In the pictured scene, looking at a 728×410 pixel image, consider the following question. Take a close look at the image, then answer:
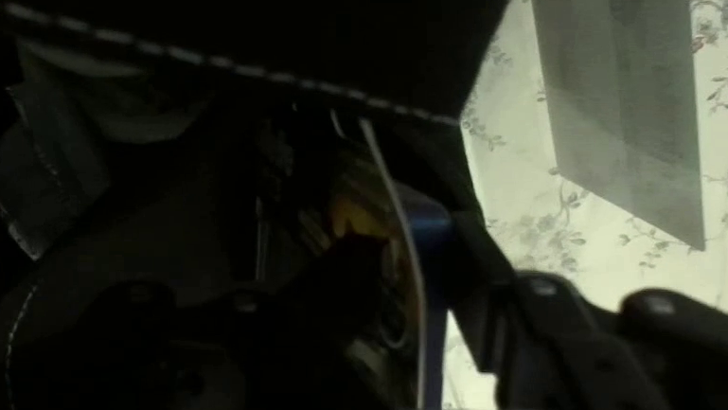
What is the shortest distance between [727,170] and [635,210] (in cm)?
23.0

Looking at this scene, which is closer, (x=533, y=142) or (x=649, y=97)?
(x=649, y=97)

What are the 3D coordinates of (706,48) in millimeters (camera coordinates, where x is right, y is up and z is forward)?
(219, 102, 475)

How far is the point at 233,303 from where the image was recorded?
12.1 cm

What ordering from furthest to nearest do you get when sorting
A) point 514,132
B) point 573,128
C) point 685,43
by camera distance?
point 514,132 → point 573,128 → point 685,43

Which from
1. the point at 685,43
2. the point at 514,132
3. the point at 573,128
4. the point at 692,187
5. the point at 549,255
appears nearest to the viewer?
the point at 685,43

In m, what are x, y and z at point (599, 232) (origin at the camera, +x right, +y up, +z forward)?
(0.162, -0.018, 0.509)

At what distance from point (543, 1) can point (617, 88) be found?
0.06 metres

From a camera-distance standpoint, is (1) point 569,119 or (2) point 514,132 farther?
(2) point 514,132

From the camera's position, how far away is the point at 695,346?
116mm

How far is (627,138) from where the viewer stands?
12.07 inches

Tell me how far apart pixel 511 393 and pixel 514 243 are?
394 millimetres

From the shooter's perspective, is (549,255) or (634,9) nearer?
(634,9)

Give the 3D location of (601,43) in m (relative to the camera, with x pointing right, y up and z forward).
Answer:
(0.097, 0.067, 0.298)

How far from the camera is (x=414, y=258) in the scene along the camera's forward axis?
5.97 inches

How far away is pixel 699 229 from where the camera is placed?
0.29 meters

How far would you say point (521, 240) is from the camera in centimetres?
50.1

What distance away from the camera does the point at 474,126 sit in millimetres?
463

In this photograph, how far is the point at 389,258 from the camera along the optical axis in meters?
0.16

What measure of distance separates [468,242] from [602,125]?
0.19m

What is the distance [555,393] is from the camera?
0.10m

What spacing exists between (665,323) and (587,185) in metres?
0.24

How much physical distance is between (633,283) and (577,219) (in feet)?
0.23
